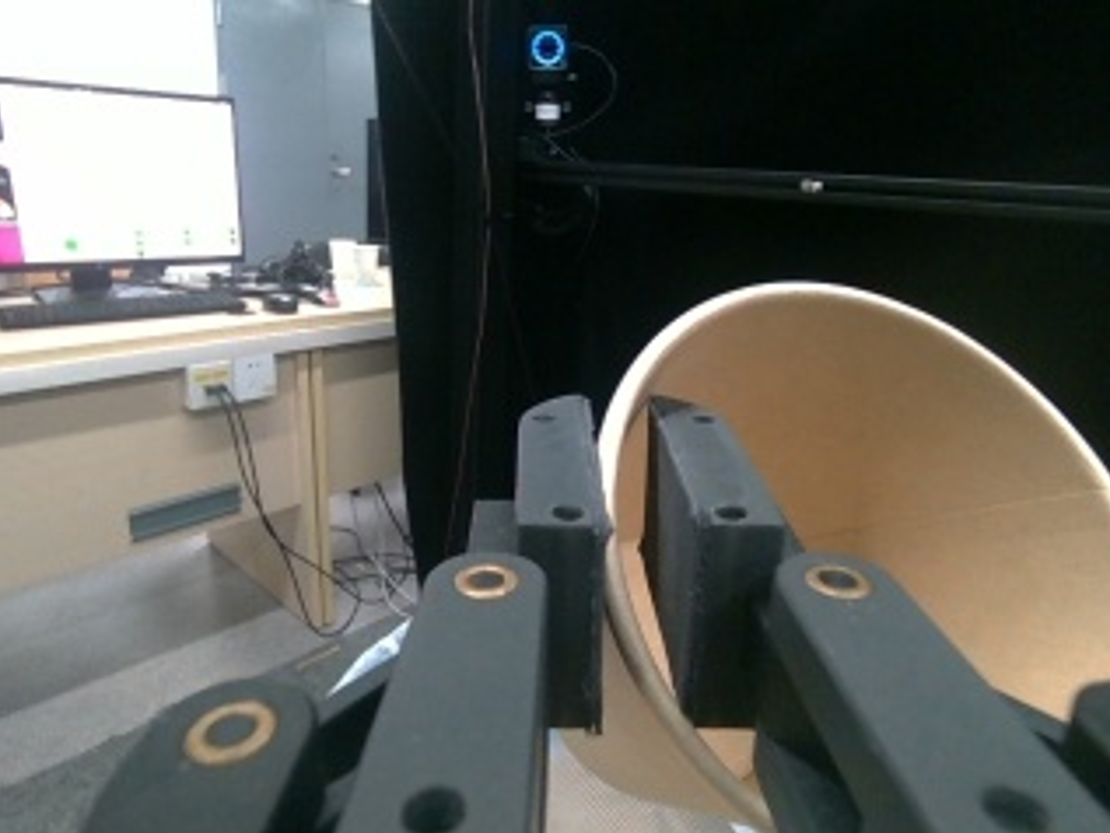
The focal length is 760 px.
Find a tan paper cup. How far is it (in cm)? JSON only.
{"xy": [933, 474], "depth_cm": 17.3}
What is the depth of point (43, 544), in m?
1.30
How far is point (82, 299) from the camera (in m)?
1.50
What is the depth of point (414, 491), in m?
1.50
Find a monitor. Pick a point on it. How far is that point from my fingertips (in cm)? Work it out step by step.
Where the fingertips would meet: at (604, 470), depth ≈ 11.4 cm
Monitor: at (61, 176), depth ≈ 148.9 cm
Ahead = object depth - fingertip depth = 148.9 - 11.4 = 137.5 cm
Right of the fingertips ≈ -95.5 cm
Down from the fingertips ≈ -48.9 cm
Straight-line distance = √(ahead² + right² + down²) = √(137.5² + (-95.5)² + (-48.9)²) = 174.4 cm
